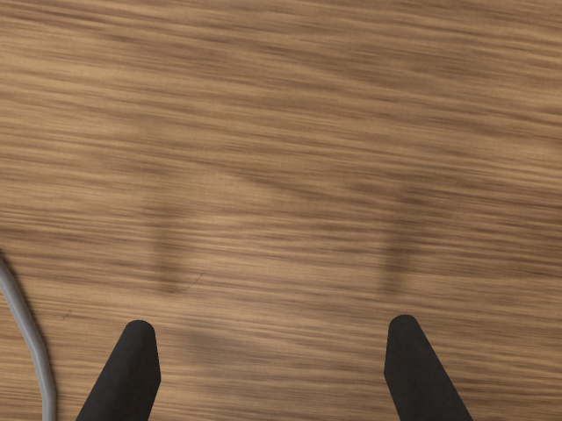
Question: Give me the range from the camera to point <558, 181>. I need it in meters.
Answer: About 0.116 meters.

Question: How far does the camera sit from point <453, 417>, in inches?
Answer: About 3.0 inches.

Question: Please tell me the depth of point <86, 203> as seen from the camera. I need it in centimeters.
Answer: About 11.7 centimeters.

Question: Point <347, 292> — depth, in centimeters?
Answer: About 13.0 centimeters.

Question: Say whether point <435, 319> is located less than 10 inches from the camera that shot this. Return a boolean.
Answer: True

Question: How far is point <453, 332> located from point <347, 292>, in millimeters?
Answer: About 41 millimeters.

